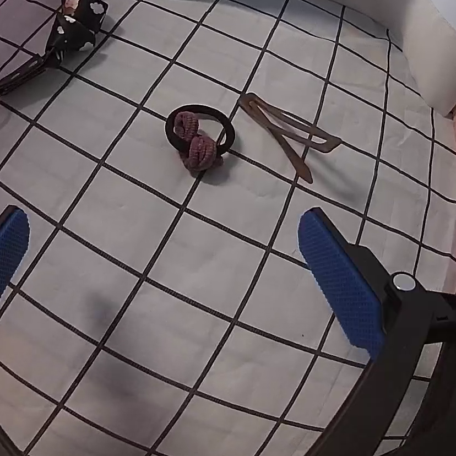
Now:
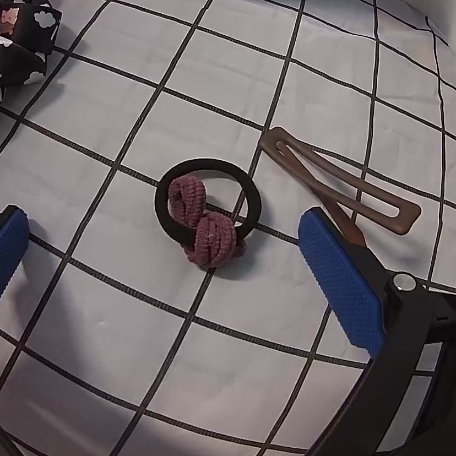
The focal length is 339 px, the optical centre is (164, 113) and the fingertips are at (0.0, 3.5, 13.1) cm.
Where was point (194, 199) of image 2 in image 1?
[191, 126]
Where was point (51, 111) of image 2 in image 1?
[96, 70]
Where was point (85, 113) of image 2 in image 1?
[120, 73]
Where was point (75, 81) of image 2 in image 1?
[114, 52]
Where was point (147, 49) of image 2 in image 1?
[165, 36]
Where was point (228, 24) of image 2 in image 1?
[224, 24]
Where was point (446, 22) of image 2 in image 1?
[401, 33]
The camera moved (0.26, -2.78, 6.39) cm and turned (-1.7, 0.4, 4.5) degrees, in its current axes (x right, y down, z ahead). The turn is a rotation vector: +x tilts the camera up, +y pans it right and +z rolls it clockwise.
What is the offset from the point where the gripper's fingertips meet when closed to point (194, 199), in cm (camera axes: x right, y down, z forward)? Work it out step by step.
Match in image 1: (191, 126)
Lens distortion: small
With the camera's turn undone = (191, 126) rotated by (1.7, -0.4, -4.5) degrees = (189, 114)
Disparity in y = 114 - 199 = -85 px
Pixels from centre = 114 - 113 = 1 px
Depth = (focal length · move down - pixels from centre · move ahead) / disparity = (339 · (-2.78) - 1 · 6.39) / (-85) = (-942.42 - 6.39) / (-85) = -948.81 / (-85) = 11.2 cm
Right of the camera = (x - centre x) · depth / focal length = (194 - 164) · 11.2 / 339 = 1.0 cm
Down from the camera = (y - centre y) · depth / focal length = (199 - 113) · 11.2 / 339 = 2.8 cm
From the fingertips = (right, down, depth) - fingertips = (1.0, 2.8, 11.2) - (0.0, 3.5, 13.1) = (1.0, -0.7, -1.9) cm
Would the fingertips close on that exact spot? maybe
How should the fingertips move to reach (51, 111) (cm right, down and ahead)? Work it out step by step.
Match in image 1: (96, 70)
Lens distortion: small
With the camera's turn undone = (96, 70) rotated by (1.7, -0.4, -4.5) degrees = (90, 65)
Disparity in y = 65 - 111 = -46 px
Pixels from centre = 65 - 113 = -48 px
Depth = (focal length · move down - pixels from centre · move ahead) / disparity = (339 · (-2.78) - (-48) · 6.39) / (-46) = (-942.42 - (-306.72)) / (-46) = -635.7 / (-46) = 13.8 cm
Right of the camera ≈ -4.8 cm
Down from the camera ≈ -0.1 cm
From the fingertips = (right, down, depth) - fingertips = (-4.8, -0.1, 13.8) - (0.0, 3.5, 13.1) = (-4.8, -3.6, 0.7) cm
Would the fingertips close on that exact spot? no
